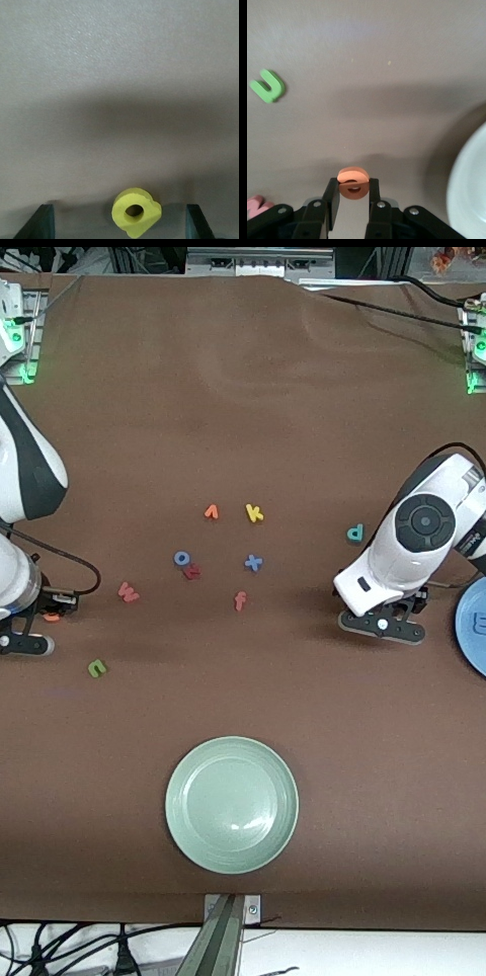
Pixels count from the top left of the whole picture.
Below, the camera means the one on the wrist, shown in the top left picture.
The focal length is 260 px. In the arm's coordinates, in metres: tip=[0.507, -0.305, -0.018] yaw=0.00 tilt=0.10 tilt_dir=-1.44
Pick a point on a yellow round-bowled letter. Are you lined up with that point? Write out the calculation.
Yellow round-bowled letter: pixel (134, 211)
Going straight down, the gripper lands at: (120, 213)
Error right in the image ~ 0.010 m
Error up in the image ~ 0.008 m
Image right, in the arm's axes = (cos(yaw), sin(yaw)) = (cos(0.00), sin(0.00)) = (1.000, 0.000)
Image up, in the arm's axes = (-sin(yaw), cos(yaw)) = (0.000, 1.000)
Move = error right * image right + error up * image up = 0.010 * (1.000, 0.000) + 0.008 * (0.000, 1.000) = (0.010, 0.008) m
New position = tip + move = (0.507, -0.305) + (0.010, 0.008) = (0.517, -0.297) m
Distance to move = sqrt(0.010**2 + 0.008**2) = 0.013 m
Lined up (within 0.02 m)? 0.013 < 0.02, so yes
